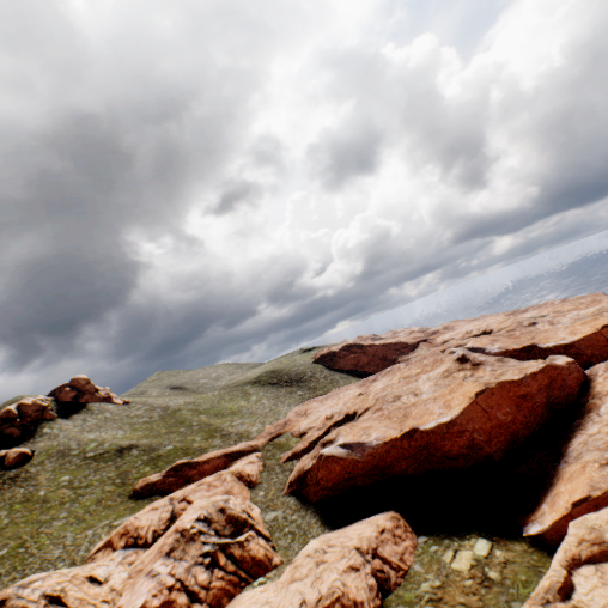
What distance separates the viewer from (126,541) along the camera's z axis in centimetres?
4281

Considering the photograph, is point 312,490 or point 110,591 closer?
point 110,591

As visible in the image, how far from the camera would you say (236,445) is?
6025cm

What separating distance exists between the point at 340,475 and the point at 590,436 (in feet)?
90.2

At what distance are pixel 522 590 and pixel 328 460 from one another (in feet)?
69.1

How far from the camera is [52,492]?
57493mm

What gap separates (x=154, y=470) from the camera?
60.1 m

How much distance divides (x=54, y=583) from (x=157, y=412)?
1913 inches

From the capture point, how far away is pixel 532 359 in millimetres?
65245

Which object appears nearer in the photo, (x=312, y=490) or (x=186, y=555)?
(x=186, y=555)

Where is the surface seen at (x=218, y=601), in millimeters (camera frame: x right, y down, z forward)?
(-6778, 23928, 33002)

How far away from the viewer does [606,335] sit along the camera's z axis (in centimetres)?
5923

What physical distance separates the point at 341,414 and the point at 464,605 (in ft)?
99.3

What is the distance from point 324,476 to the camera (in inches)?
1827

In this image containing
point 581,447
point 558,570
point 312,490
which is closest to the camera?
point 558,570

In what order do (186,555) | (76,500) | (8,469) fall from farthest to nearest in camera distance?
1. (8,469)
2. (76,500)
3. (186,555)

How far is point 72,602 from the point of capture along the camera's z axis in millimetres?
33471

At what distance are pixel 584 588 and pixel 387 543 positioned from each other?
1516cm

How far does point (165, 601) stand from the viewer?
32.0m

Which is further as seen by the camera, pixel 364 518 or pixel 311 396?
pixel 311 396

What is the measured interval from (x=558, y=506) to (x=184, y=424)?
199 feet

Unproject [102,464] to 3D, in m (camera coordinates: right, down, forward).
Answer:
(-31.19, 24.95, 63.07)

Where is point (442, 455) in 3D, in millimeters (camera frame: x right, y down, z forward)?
(16411, 17786, 45720)
